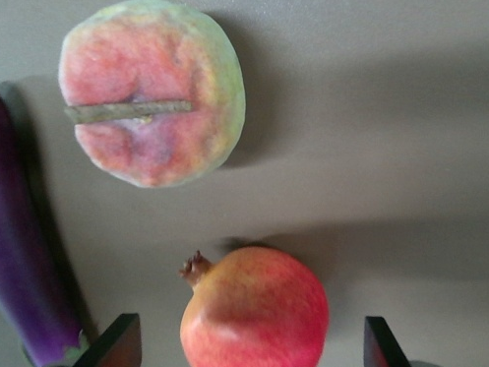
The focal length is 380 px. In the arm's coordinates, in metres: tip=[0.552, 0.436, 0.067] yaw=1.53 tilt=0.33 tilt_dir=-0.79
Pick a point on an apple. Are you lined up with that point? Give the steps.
Apple: at (255, 334)
Where the gripper would land: (260, 314)
Offset right in the picture ≈ -0.002 m
Offset up in the picture ≈ -0.007 m
Picture right, in the arm's axes = (cos(yaw), sin(yaw)) = (cos(1.53), sin(1.53)) = (0.041, 0.999)
Picture up, in the arm's axes = (-sin(yaw), cos(yaw)) = (-0.999, 0.041)
Move = offset right × picture right + offset up × picture up = -0.002 × (0.041, 0.999) + (-0.007) × (-0.999, 0.041) = (0.007, -0.002) m
Goal = tip + move = (0.552, 0.436) + (0.007, -0.002) = (0.559, 0.434) m
Distance to move = √(0.007² + (-0.002)²) = 0.007 m
Lined up (within 0.02 m)? 0.007 < 0.02, so yes
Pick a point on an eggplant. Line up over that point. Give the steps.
Eggplant: at (7, 215)
Where the gripper would land: (260, 314)
Offset right in the picture ≈ -0.171 m
Offset up in the picture ≈ 0.016 m
Picture right, in the arm's axes = (cos(yaw), sin(yaw)) = (cos(1.53), sin(1.53)) = (0.041, 0.999)
Picture up, in the arm's axes = (-sin(yaw), cos(yaw)) = (-0.999, 0.041)
Move = offset right × picture right + offset up × picture up = -0.171 × (0.041, 0.999) + 0.016 × (-0.999, 0.041) = (-0.023, -0.170) m
Goal = tip + move = (0.552, 0.436) + (-0.023, -0.170) = (0.529, 0.266) m
Distance to move = √((-0.023)² + (-0.170)²) = 0.172 m
Lined up already (within 0.02 m)? 0.172 ≥ 0.02, so no
